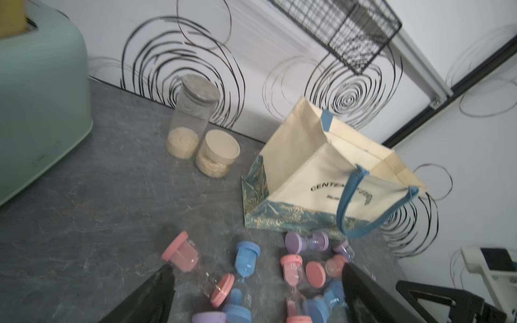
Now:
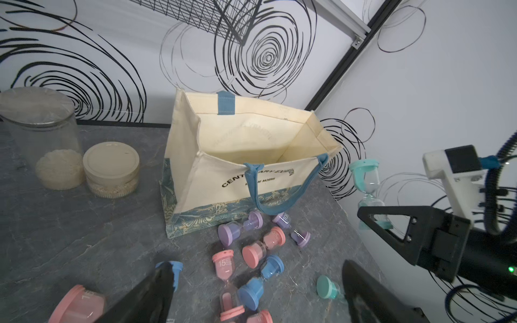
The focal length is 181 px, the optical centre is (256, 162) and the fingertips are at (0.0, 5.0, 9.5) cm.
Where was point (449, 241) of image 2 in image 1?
out of view
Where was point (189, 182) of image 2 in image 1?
[302, 169]
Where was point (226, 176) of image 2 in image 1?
[320, 179]
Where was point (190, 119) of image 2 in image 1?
[307, 120]
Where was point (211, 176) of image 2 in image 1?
[311, 173]
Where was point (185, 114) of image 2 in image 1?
[301, 117]
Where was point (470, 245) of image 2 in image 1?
out of view
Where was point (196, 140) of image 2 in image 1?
[314, 136]
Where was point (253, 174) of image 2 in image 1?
[359, 178]
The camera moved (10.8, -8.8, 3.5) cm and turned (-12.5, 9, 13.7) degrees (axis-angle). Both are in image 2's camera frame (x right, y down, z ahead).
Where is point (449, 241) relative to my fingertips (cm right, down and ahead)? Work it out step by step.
Same point in image 1: out of view, so can't triangulate
Depth by eye ≈ 19.0 cm
Right of the camera ≈ 20.4 cm
Down from the camera ≈ 7.8 cm
Offset = (right, down, depth) - fingertips = (20.4, 7.8, 19.0) - (0.0, 5.0, 9.5) = (20.4, 2.8, 9.5) cm
Is that point where the fingertips would close? no
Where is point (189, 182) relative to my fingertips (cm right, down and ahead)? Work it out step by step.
Same point in image 1: (302, 169)
Lens distortion: small
With the camera's turn undone = (302, 169) rotated by (12.5, -9, -13.7) degrees = (269, 122)
Disparity in x = 269 - 189 = 80 px
Pixels from centre = 269 - 256 = 13 px
Depth = (focal length · move right - pixels from centre · move ahead) / disparity = (181 · 10.8 - 13 · 3.5) / 80 = (1954.8 - 45.5) / 80 = 1909.3 / 80 = 23.9 cm
Right of the camera ≈ -8.9 cm
Down from the camera ≈ 2.4 cm
Offset = (right, down, depth) - fingertips = (-8.9, 2.4, 23.9) - (0.0, 5.0, 9.5) = (-8.9, -2.6, 14.4) cm
Is that point where the fingertips would close? no
